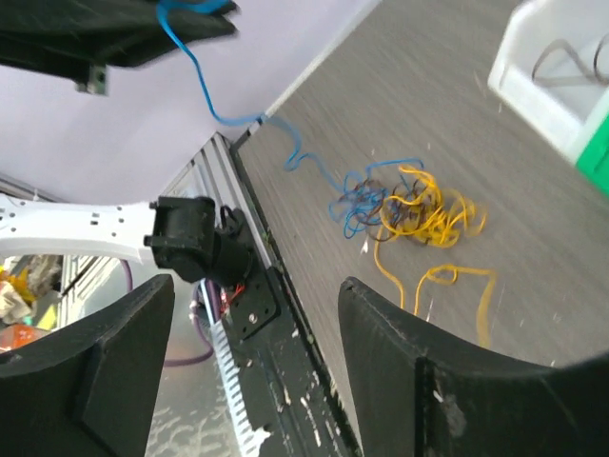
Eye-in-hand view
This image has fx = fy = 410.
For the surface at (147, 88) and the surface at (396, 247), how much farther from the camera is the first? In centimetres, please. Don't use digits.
Twenty-two centimetres
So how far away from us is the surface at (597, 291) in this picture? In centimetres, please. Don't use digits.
Thirty-two centimetres
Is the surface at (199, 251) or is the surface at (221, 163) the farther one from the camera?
The surface at (221, 163)
